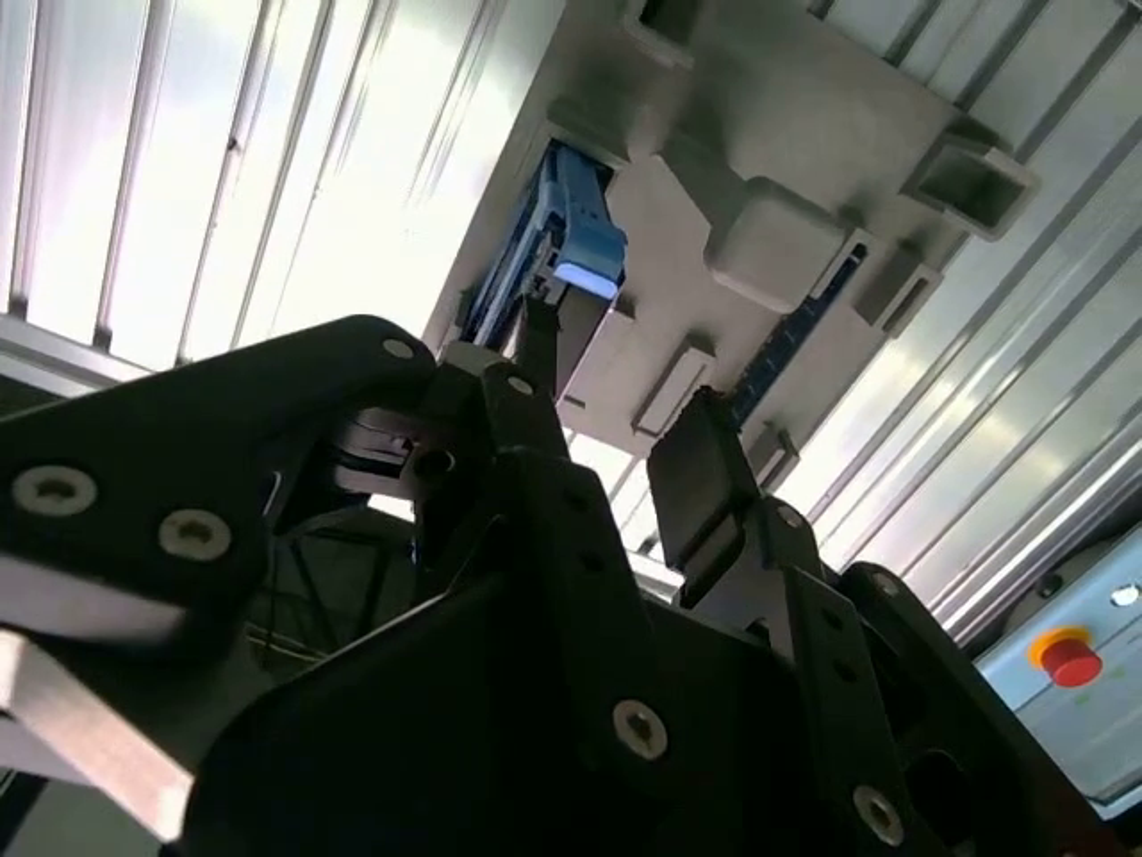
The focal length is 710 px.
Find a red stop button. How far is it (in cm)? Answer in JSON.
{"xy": [1073, 665], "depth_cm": 41.3}
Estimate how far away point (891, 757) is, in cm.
7.5
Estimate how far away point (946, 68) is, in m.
0.302
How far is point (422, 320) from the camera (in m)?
0.359
